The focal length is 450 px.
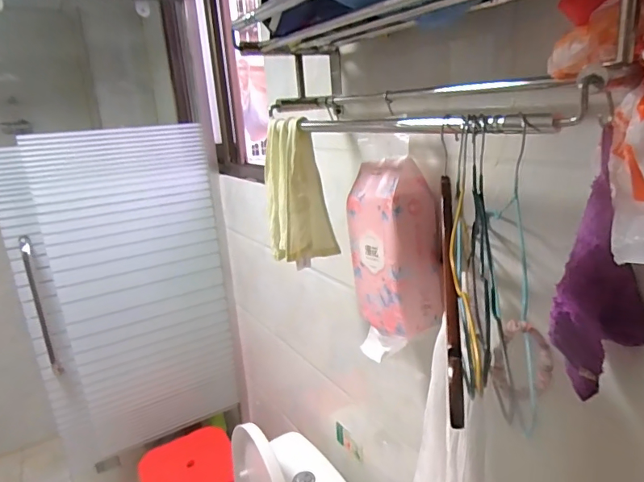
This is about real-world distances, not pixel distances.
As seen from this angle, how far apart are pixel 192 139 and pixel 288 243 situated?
0.93 metres

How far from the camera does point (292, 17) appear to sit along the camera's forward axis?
1.925 feet

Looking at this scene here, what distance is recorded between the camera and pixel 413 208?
2.075 feet

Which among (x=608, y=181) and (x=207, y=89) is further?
(x=207, y=89)

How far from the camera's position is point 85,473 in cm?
152.8

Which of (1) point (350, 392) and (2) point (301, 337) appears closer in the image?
(1) point (350, 392)

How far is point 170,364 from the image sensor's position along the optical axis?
1.37 m

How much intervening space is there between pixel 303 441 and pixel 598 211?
901 mm

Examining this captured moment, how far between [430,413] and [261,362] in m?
0.85

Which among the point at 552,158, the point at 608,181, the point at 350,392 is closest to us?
the point at 608,181

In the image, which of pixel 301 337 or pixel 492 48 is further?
pixel 301 337

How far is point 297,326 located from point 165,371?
51.0 centimetres

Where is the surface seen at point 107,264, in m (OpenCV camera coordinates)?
(-0.610, 0.068, 1.279)

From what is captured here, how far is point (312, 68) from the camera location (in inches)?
31.46

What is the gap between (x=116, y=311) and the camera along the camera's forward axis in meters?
1.30

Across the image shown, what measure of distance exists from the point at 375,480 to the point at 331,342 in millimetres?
298

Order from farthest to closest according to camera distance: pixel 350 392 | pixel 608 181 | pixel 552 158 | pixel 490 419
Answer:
1. pixel 350 392
2. pixel 490 419
3. pixel 552 158
4. pixel 608 181

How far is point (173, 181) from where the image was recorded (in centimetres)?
147.6

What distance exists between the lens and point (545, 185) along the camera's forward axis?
1.720 feet

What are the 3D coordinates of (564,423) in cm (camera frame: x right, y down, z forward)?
(38.2, 28.8, 70.8)

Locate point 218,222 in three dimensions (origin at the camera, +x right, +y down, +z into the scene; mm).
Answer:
(-300, -53, 1302)

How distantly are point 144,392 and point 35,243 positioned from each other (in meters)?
0.55

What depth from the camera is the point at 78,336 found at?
121.4cm
